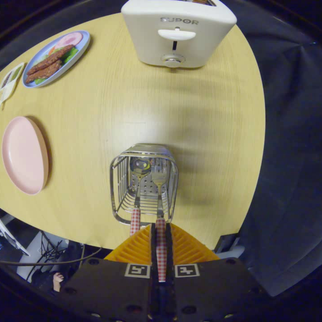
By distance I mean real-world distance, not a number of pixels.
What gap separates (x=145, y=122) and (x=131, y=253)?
0.217 m

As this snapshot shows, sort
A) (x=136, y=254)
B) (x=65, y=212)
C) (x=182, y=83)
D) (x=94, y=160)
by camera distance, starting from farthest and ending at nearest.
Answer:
(x=65, y=212), (x=94, y=160), (x=182, y=83), (x=136, y=254)

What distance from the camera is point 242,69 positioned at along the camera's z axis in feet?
0.676

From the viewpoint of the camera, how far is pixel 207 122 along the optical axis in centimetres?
23.6

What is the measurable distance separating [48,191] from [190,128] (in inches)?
14.30

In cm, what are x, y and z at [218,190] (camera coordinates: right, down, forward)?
(11.3, 6.6, 26.0)

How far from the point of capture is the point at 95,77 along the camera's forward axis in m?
0.212

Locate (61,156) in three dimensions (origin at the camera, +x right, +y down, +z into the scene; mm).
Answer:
(-209, -11, 249)

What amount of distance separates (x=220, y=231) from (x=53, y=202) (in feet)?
1.369

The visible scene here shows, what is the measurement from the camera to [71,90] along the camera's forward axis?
0.216 m

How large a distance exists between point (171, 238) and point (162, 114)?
210 millimetres

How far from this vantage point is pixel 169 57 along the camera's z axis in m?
0.161

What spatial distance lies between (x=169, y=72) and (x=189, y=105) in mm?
84

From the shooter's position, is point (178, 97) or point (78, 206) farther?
point (78, 206)

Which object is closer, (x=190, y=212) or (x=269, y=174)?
(x=190, y=212)

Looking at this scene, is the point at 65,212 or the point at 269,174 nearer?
the point at 65,212

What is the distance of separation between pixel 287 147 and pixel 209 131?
22.47 inches

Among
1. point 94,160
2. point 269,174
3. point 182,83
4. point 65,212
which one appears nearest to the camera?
point 182,83

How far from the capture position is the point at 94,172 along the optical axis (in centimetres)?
25.5

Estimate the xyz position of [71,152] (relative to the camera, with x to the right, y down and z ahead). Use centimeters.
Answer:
(-18.0, -1.9, 24.8)

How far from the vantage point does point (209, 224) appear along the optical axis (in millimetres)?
276

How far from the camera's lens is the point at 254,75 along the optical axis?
0.208 m

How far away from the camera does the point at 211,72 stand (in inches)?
8.37
